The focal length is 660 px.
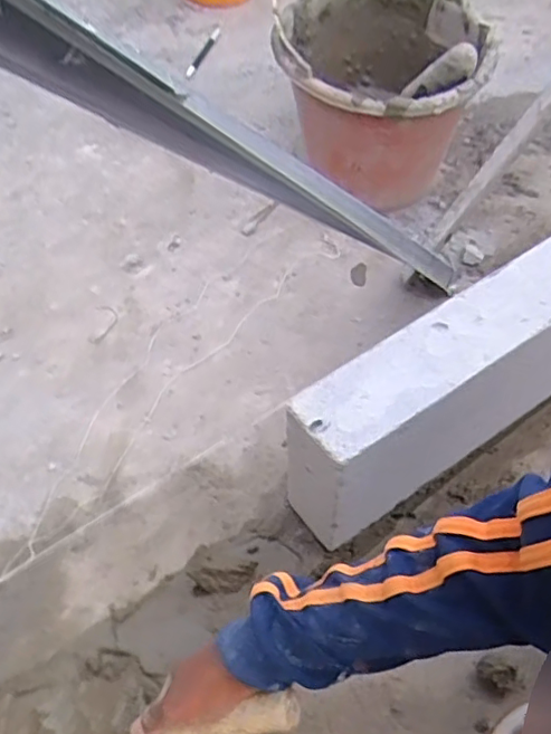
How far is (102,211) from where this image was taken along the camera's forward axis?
102.7 centimetres

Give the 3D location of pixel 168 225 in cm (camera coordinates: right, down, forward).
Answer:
(-15.3, -19.7, 100.5)

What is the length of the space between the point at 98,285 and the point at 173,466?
1.010 feet

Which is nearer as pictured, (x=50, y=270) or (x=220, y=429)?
(x=220, y=429)

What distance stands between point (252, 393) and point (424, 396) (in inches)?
12.34

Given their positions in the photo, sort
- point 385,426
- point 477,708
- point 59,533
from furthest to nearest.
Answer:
point 59,533 > point 477,708 > point 385,426

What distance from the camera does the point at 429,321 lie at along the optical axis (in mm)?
594

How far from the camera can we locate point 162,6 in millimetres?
1407

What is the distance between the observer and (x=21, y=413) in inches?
32.09

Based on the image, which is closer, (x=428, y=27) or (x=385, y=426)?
(x=385, y=426)

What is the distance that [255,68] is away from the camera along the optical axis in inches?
47.69

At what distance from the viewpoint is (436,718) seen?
0.584 meters

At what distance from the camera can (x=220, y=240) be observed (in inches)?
38.86

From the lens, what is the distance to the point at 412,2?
0.995 m

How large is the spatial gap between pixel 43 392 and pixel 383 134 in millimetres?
527

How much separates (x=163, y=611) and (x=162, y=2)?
3.973 feet

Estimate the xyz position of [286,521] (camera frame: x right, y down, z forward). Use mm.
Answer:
(12, 166, 690)

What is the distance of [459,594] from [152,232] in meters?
0.761

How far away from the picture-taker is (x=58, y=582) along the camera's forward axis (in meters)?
0.678

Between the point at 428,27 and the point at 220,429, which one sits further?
the point at 428,27

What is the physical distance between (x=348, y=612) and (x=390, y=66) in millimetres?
883

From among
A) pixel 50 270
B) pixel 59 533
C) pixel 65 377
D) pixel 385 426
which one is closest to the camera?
pixel 385 426

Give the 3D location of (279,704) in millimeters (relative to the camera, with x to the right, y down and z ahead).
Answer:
(3, 258, 471)
